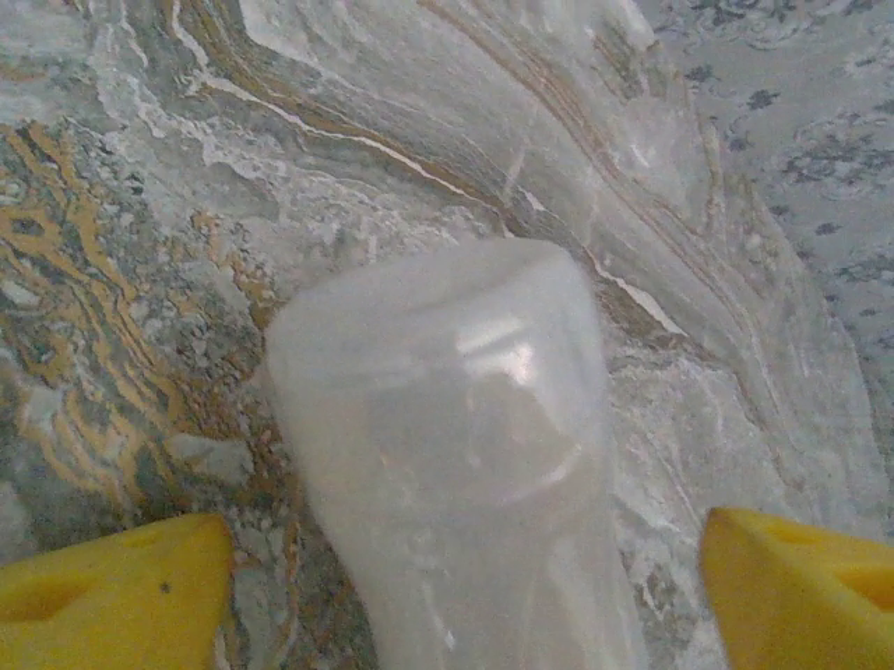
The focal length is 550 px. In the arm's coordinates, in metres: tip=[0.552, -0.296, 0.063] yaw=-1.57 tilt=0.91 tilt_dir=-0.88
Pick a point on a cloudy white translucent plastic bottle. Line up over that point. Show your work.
Cloudy white translucent plastic bottle: pixel (447, 419)
Going straight down, the gripper lands at: (461, 541)
Error right in the picture ~ -0.019 m
Error up in the picture ~ 0.022 m
Picture right, in the arm's axes = (cos(yaw), sin(yaw)) = (cos(-1.57), sin(-1.57)) = (0.001, -1.000)
Picture up, in the arm's axes = (-sin(yaw), cos(yaw)) = (1.000, 0.001)
Move = error right * picture right + error up * picture up = -0.019 * (0.001, -1.000) + 0.022 * (1.000, 0.001) = (0.022, 0.019) m
Goal = tip + move = (0.552, -0.296) + (0.022, 0.019) = (0.574, -0.277) m
Length of the move = sqrt(0.022**2 + 0.019**2) = 0.029 m
Lined up to begin with (within 0.02 m)? 0.029 >= 0.02, so no
